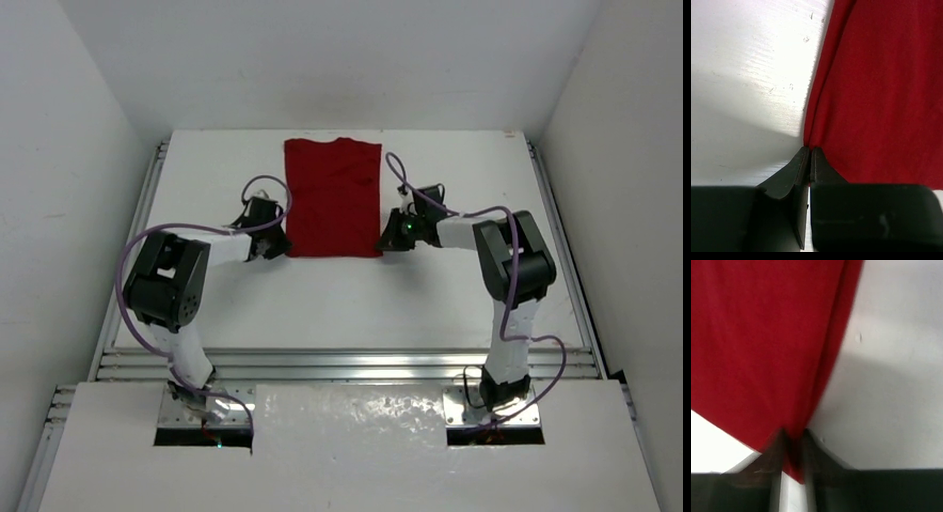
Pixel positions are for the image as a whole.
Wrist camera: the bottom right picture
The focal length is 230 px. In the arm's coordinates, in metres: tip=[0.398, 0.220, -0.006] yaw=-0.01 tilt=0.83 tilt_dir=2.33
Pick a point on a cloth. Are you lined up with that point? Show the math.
Cloth: pixel (740, 341)
Where the gripper would land if it went straight down: (797, 430)
Error right in the picture ≈ -0.046 m
Error up in the picture ≈ 0.056 m
Picture right, in the arm's axes = (cos(yaw), sin(yaw)) = (cos(-0.01), sin(-0.01)) = (1.000, -0.010)
Picture up, in the arm's axes = (-sin(yaw), cos(yaw)) = (0.010, 1.000)
Move = error right · picture right + error up · picture up = -0.046 · (1.000, -0.010) + 0.056 · (0.010, 1.000) = (-0.045, 0.056) m
New position = tip + move = (0.398, 0.220) + (-0.045, 0.056) = (0.353, 0.276) m
Length of the move = √((-0.045)² + 0.056²) = 0.072 m
Lined up (within 0.02 m)? 0.072 ≥ 0.02, so no
